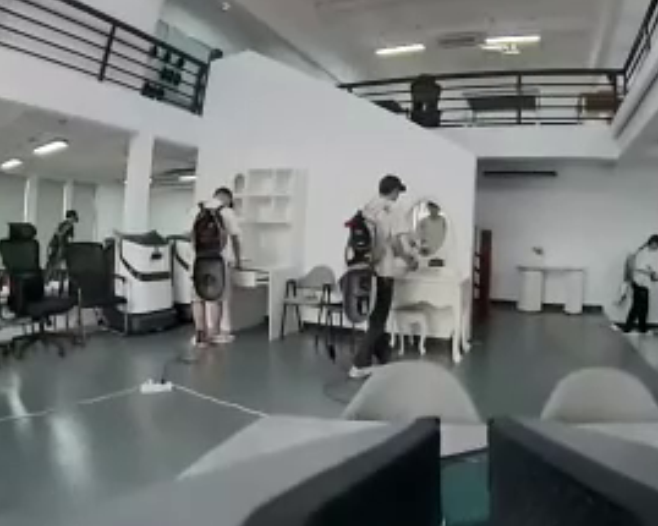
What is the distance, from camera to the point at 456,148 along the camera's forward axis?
12.306ft

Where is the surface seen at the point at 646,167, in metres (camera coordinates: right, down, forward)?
(5.060, -1.572, 4.354)

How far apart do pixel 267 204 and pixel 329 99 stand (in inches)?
58.87

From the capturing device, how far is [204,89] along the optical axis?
232.13 inches

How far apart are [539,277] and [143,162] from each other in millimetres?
6212

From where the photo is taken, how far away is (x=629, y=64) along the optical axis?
3519 mm

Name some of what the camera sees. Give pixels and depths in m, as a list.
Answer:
- box [465, 512]: 0.399 m

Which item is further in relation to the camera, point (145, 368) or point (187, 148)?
point (187, 148)

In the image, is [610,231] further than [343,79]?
No

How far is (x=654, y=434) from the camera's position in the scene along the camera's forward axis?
54.6 centimetres

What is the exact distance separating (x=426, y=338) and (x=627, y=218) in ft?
13.363

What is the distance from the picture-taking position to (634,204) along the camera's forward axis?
4.531 metres

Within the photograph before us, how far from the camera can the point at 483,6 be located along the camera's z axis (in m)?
6.168

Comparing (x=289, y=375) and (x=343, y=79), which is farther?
(x=343, y=79)

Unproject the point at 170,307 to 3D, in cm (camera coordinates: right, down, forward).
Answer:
(-196.2, 54.0, 470.6)

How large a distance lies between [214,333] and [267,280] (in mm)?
877

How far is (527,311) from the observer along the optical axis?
215.09 inches

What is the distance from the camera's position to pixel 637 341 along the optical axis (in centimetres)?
343.0
